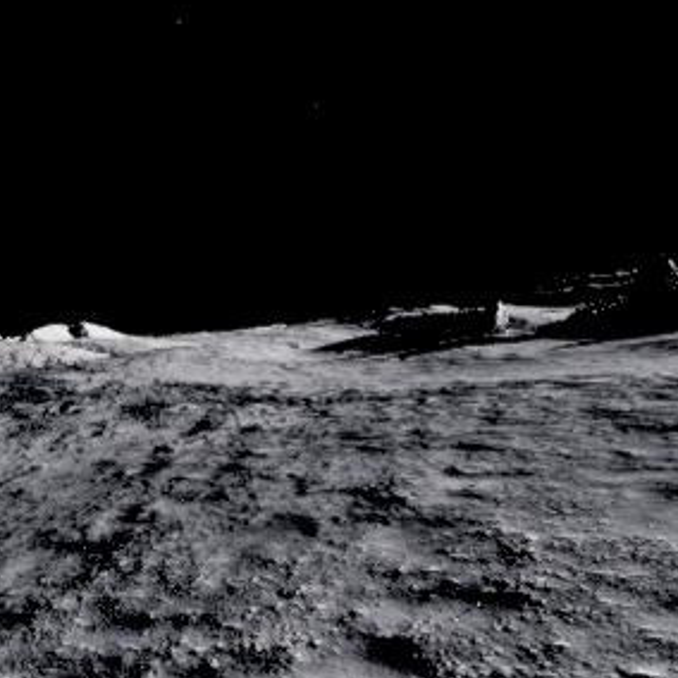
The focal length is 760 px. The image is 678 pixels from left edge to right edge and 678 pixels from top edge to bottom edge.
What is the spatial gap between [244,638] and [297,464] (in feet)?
22.7

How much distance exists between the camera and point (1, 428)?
24.0 metres

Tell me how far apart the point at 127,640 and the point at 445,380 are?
22110mm

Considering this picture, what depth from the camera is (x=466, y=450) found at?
11.4 meters

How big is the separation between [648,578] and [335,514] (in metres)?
3.83

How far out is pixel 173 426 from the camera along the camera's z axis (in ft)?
68.0

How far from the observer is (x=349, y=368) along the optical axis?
123ft

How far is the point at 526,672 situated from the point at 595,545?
2.30 meters

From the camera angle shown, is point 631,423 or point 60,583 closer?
point 60,583

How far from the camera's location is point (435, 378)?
94.3ft

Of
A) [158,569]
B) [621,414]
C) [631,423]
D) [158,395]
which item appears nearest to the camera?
[158,569]

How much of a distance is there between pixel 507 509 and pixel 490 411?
794 cm

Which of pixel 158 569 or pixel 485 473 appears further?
pixel 485 473

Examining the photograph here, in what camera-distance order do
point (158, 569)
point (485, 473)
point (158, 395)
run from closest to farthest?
point (158, 569)
point (485, 473)
point (158, 395)

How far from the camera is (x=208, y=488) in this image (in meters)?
11.2

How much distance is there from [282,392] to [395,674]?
73.5 ft

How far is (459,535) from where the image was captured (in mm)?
6984

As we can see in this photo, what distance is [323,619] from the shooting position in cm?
537

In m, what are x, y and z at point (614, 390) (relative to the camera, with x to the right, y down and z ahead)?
(5.97, 1.22, 16.41)

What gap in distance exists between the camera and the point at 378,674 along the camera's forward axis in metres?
4.40

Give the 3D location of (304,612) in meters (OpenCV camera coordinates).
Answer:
(-0.25, 2.07, 5.56)

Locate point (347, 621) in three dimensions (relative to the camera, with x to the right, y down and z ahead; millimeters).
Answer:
(63, 2030, 5266)

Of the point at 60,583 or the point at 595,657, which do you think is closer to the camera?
the point at 595,657
